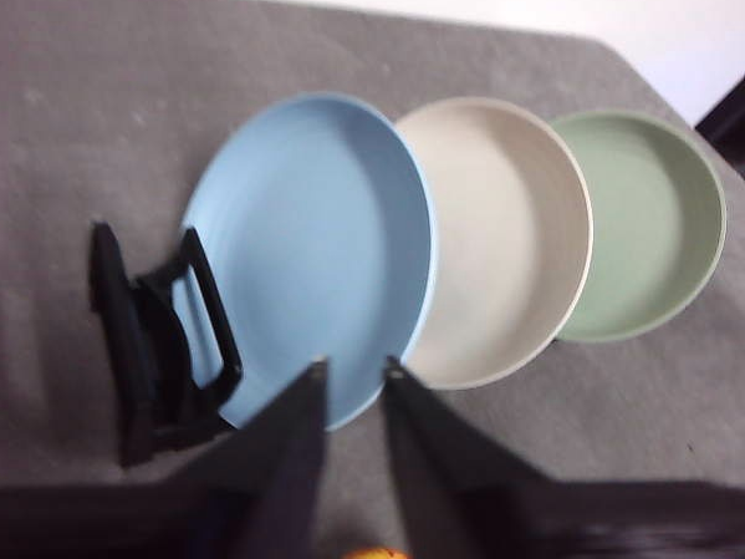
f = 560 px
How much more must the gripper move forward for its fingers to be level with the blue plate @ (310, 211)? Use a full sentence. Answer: Only counting the approach direction, the blue plate @ (310, 211) is forward of the fingertip plane by 23.2 centimeters.
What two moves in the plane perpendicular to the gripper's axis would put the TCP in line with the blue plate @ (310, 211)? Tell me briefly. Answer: Move 2.9 centimeters to the left and 2.4 centimeters down.
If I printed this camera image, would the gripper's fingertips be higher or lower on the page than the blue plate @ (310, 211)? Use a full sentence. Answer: In the camera image, the gripper's fingertips appear lower than the blue plate @ (310, 211).
